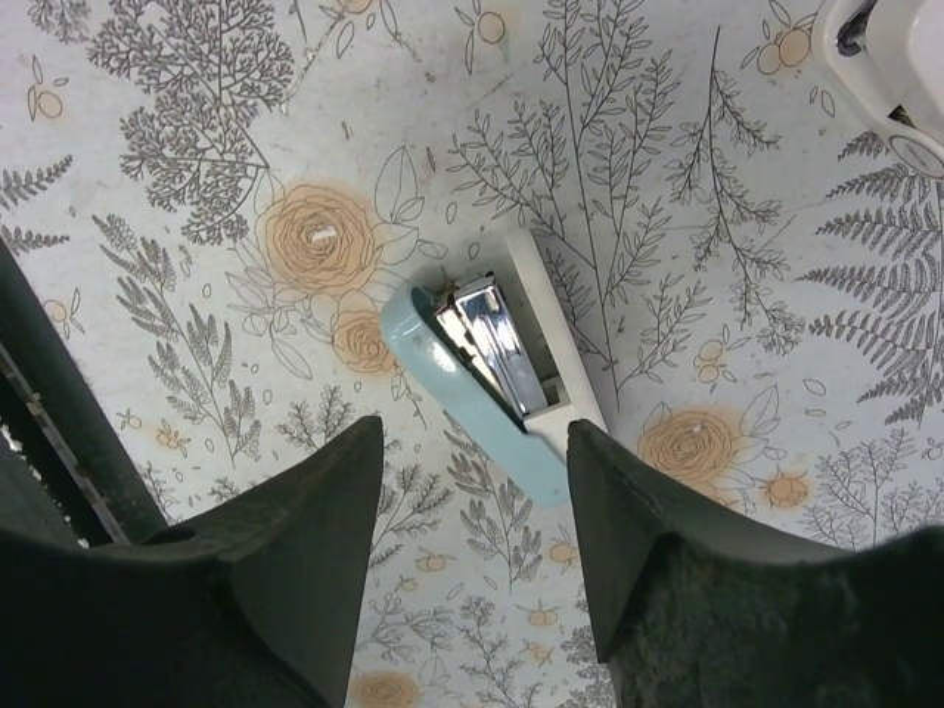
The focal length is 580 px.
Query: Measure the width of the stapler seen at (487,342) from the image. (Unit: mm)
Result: ~49 mm
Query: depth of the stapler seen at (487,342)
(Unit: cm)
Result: ~19.7 cm
